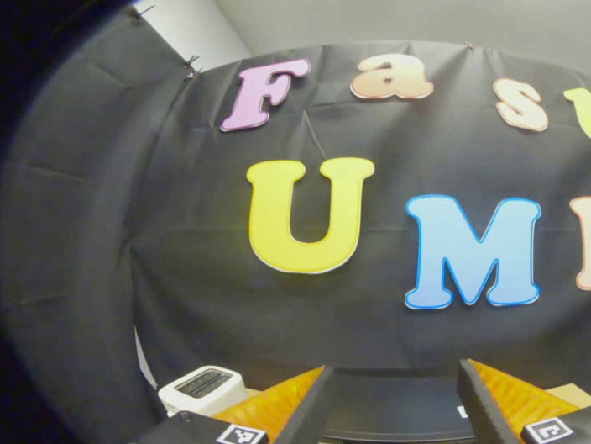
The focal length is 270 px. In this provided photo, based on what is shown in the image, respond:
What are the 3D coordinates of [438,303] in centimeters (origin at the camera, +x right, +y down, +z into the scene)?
(33.3, 22.5, 54.6)

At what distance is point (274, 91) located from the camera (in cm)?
80.5

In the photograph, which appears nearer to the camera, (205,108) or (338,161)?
(338,161)

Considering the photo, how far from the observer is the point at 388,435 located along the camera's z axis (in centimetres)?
25.6

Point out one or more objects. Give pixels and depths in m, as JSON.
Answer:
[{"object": "electric oven", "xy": [388, 434], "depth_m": 0.257}]

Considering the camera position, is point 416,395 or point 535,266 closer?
point 416,395

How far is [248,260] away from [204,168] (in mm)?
365

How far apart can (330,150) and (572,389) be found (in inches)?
42.13

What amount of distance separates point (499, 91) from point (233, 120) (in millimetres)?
841

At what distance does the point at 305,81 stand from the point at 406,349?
3.068ft

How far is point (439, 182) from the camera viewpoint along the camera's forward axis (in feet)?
1.910

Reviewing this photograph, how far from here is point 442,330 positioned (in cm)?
52.7

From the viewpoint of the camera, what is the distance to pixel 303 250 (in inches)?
26.62

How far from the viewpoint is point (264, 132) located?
2.535 feet

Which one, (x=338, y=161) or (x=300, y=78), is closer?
(x=338, y=161)

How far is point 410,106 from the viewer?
0.637 metres

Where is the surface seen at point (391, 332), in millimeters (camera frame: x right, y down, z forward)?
(220, 308, 573)

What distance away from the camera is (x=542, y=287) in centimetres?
43.8
